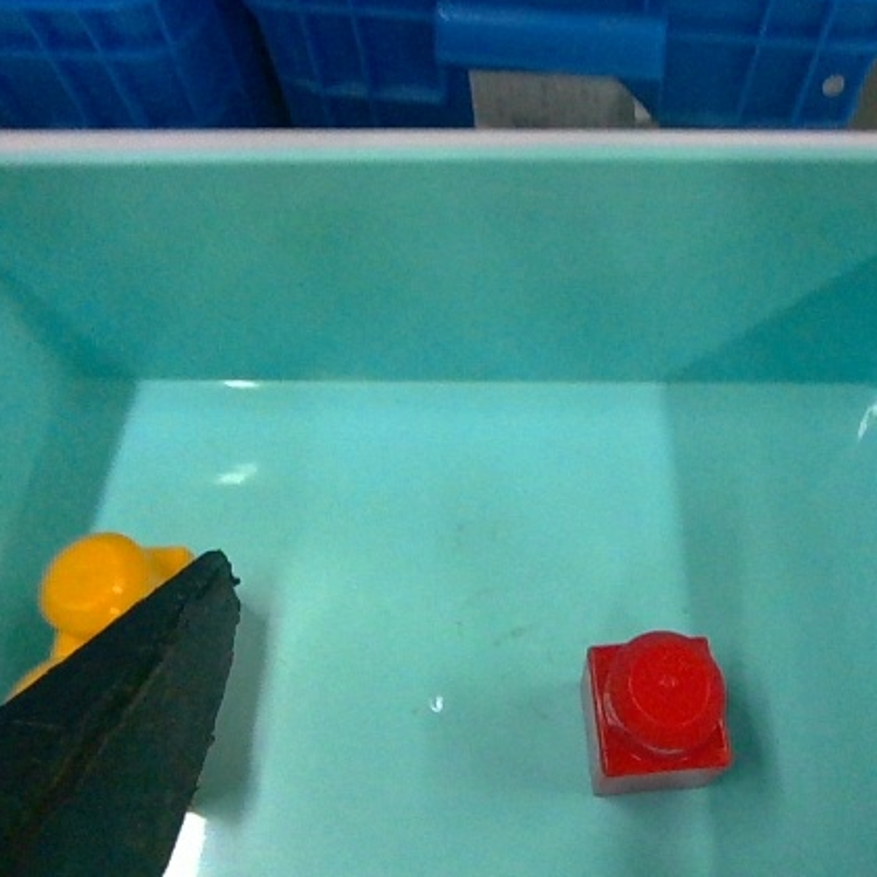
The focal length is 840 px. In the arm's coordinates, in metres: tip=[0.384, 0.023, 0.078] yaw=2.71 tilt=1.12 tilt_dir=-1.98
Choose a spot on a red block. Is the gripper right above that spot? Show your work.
Red block: pixel (658, 713)
Going straight down, the gripper lands at: (562, 794)
Offset right in the image ≈ 0.021 m
Offset up in the image ≈ 0.007 m
Image right, in the arm's axes = (cos(yaw), sin(yaw)) = (cos(2.71), sin(2.71)) = (-0.908, 0.418)
Image up, in the arm's axes = (-sin(yaw), cos(yaw)) = (-0.418, -0.908)
Move = offset right × image right + offset up × image up = 0.021 × (-0.908, 0.418) + 0.007 × (-0.418, -0.908) = (-0.022, 0.002) m
Goal = tip + move = (0.384, 0.023) + (-0.022, 0.002) = (0.362, 0.025) m
Length of the move = √((-0.022)² + 0.002²) = 0.022 m
Lined up (within 0.02 m)? 0.022 ≥ 0.02, so no
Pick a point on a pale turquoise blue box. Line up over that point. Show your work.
Pale turquoise blue box: pixel (452, 274)
Going straight down, the gripper lands at: (562, 794)
Offset right in the image ≈ -0.030 m
Offset up in the image ≈ 0.132 m
Image right, in the arm's axes = (cos(yaw), sin(yaw)) = (cos(2.71), sin(2.71)) = (-0.908, 0.418)
Image up, in the arm's axes = (-sin(yaw), cos(yaw)) = (-0.418, -0.908)
Move = offset right × image right + offset up × image up = -0.030 × (-0.908, 0.418) + 0.132 × (-0.418, -0.908) = (-0.028, -0.132) m
Goal = tip + move = (0.384, 0.023) + (-0.028, -0.132) = (0.356, -0.109) m
Length of the move = √((-0.028)² + (-0.132)²) = 0.135 m
Lined up to begin with (within 0.02 m)? 0.135 ≥ 0.02, so no
